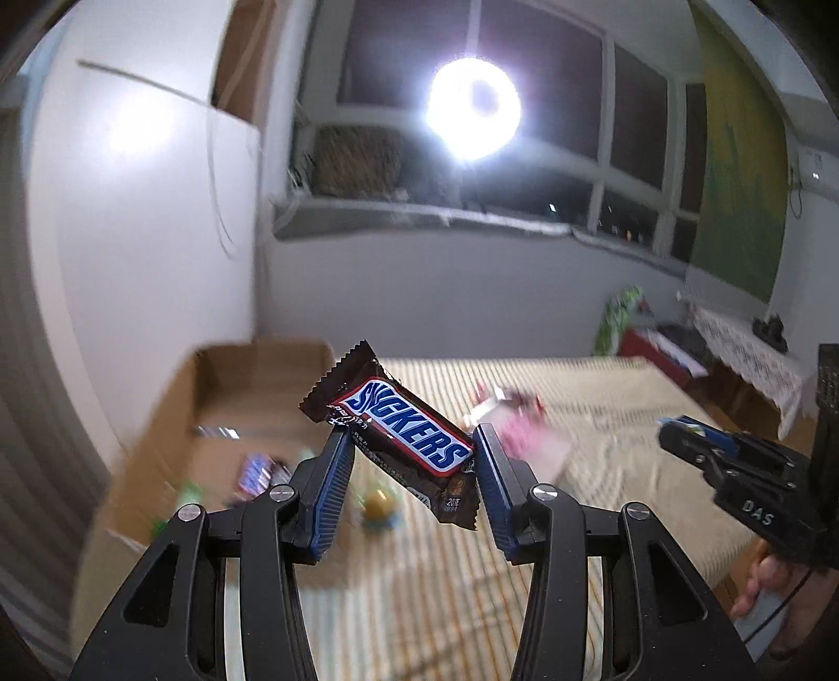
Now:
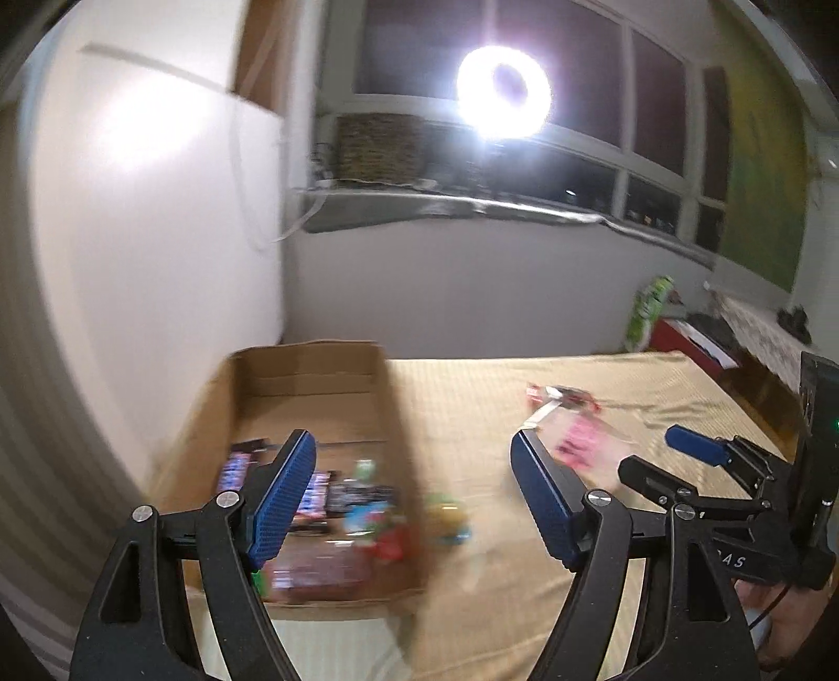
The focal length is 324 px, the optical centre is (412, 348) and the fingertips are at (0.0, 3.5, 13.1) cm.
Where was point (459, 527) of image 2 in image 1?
[390, 513]
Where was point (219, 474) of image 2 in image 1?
[178, 457]
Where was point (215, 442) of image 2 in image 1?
[176, 429]
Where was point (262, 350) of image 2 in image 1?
[224, 347]
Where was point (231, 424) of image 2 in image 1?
[191, 413]
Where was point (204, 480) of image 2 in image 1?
[163, 460]
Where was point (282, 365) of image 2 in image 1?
[242, 360]
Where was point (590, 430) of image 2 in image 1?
[527, 429]
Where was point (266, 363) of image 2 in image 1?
[226, 359]
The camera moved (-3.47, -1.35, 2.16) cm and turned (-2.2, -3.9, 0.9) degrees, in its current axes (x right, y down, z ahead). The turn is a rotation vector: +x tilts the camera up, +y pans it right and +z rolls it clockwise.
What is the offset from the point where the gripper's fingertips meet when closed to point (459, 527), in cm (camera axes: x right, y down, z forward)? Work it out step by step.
In image 1: (390, 513)
Lens distortion: too large to triangulate
Depth by eye ≈ 21.3 cm
Right of the camera ≈ 3.5 cm
Down from the camera ≈ 13.3 cm
Offset = (right, down, depth) − fingertips = (3.5, 13.3, 21.3) − (0.0, 3.5, 13.1) = (3.5, 9.8, 8.2) cm
Would the fingertips close on that exact spot? no
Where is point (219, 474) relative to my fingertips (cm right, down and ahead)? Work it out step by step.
In image 1: (178, 457)
Lens distortion: too large to triangulate
Depth by eye ≈ 21.8 cm
Right of the camera ≈ -15.9 cm
Down from the camera ≈ 10.4 cm
Offset = (right, down, depth) − fingertips = (-15.9, 10.4, 21.8) − (0.0, 3.5, 13.1) = (-15.9, 6.9, 8.7) cm
Would the fingertips close on that exact spot? no
